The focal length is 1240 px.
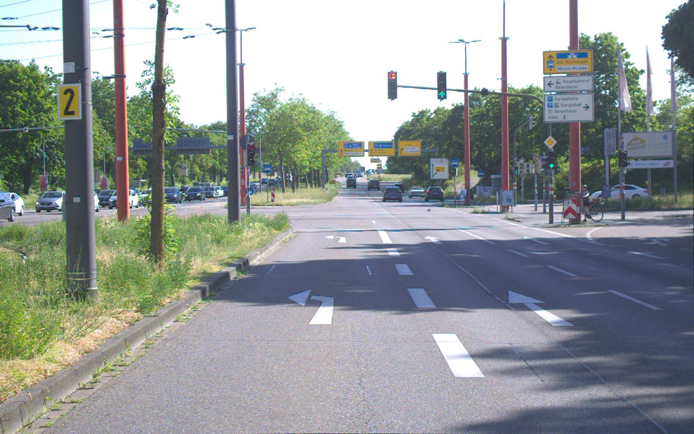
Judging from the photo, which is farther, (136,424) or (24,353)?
(24,353)

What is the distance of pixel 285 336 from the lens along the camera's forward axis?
42.5 ft

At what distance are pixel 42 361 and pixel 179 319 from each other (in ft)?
16.6

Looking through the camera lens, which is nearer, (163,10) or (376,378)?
(376,378)

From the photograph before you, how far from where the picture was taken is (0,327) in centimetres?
921

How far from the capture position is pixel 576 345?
1252 centimetres

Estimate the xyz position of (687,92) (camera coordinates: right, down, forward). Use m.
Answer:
(20.65, -7.19, 74.59)

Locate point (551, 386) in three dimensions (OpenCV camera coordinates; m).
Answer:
(1.67, 1.39, 9.98)

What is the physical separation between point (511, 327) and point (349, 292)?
475cm

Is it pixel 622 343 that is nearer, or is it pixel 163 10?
pixel 622 343

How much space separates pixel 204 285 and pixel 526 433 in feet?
33.0

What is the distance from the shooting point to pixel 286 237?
3353cm

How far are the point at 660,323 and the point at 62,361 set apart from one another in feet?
25.8

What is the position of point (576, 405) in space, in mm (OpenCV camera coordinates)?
(1698, 1405, 9074)

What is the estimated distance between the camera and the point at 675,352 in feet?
39.7

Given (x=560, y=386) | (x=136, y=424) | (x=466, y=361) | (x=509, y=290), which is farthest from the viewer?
(x=509, y=290)

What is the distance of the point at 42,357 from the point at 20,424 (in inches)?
67.4

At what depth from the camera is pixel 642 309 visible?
53.7ft

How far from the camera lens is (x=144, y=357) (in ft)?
36.7

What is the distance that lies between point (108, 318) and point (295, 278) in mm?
9149

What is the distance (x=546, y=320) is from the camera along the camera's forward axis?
49.0 feet

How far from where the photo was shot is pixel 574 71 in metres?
50.2

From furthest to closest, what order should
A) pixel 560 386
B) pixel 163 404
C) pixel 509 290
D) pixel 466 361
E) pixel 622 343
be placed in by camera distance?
1. pixel 509 290
2. pixel 622 343
3. pixel 466 361
4. pixel 560 386
5. pixel 163 404
